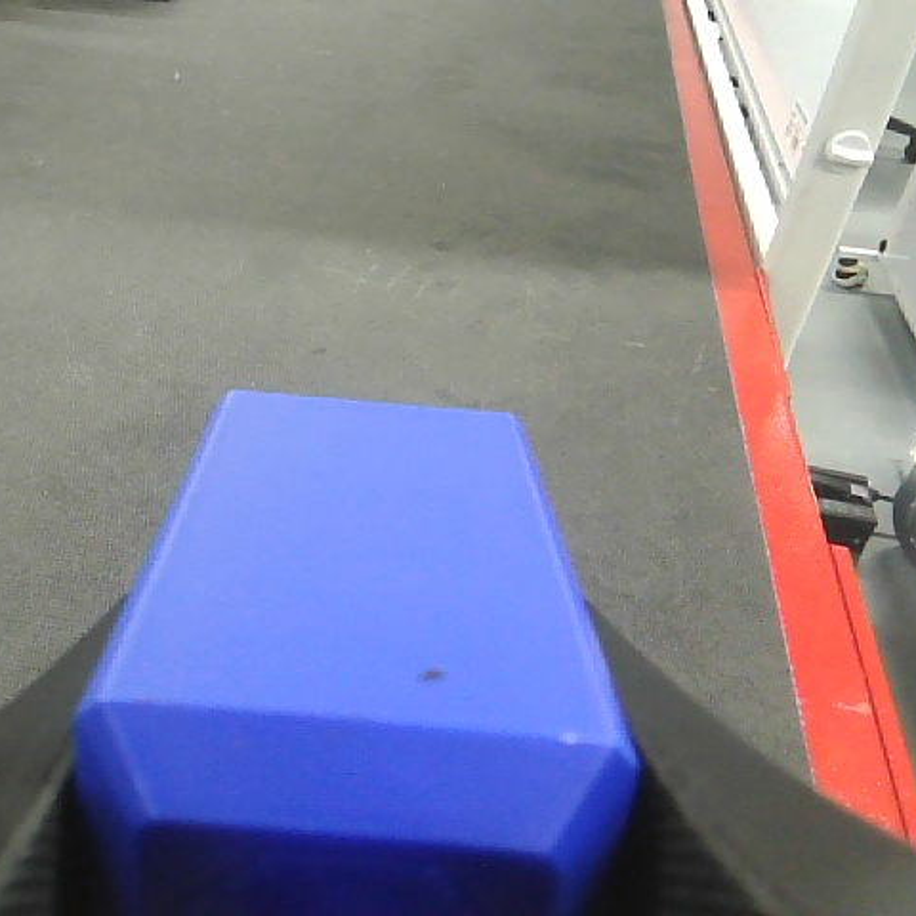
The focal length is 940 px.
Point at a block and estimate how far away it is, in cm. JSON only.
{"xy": [350, 710], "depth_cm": 8.1}
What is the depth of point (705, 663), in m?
0.382
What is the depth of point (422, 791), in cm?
8.0
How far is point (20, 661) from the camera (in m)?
0.371
